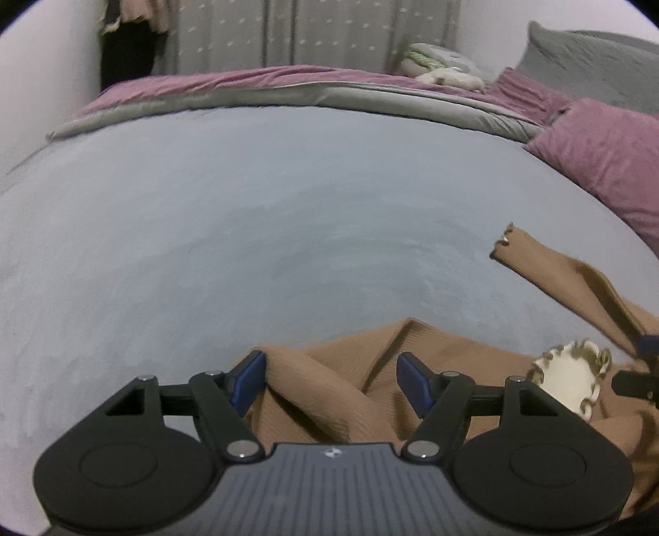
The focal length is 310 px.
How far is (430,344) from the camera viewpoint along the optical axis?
0.19 metres

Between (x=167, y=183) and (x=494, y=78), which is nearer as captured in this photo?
(x=167, y=183)

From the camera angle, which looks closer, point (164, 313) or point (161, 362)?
point (161, 362)

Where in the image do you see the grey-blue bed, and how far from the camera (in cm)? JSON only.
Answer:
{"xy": [268, 231], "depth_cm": 29.1}

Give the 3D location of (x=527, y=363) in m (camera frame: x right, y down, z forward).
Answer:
(0.146, 0.059, 0.190)

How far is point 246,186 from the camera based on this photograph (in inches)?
14.25

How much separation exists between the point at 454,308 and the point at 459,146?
0.55 meters

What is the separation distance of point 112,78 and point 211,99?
1.62 metres

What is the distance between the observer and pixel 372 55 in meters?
1.77

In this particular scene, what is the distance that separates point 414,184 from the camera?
40.4cm

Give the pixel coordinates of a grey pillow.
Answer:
(593,62)

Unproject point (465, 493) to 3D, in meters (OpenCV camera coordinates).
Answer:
(0.025, 0.039, 0.044)

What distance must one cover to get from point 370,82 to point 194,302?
0.84m

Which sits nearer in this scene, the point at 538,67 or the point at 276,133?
the point at 276,133

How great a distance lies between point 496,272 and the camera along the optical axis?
27.3 centimetres

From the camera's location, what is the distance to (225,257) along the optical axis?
256mm

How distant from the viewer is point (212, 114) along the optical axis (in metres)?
0.70

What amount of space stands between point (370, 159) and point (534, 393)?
456 millimetres

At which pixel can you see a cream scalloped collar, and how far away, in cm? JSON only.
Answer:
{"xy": [571, 373], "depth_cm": 17.3}

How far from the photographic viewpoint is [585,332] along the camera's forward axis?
0.723 feet
